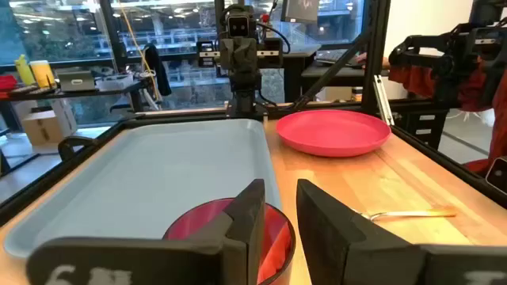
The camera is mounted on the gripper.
* **jaw alignment to the fork (metres; count right and up as positive):** [0.243, -0.144]
* **the tray at pixel (x=173, y=166) L/R of the fingertips:** left
* **the tray at pixel (x=173, y=166) along-axis offset from fingertips (metres):** 0.361
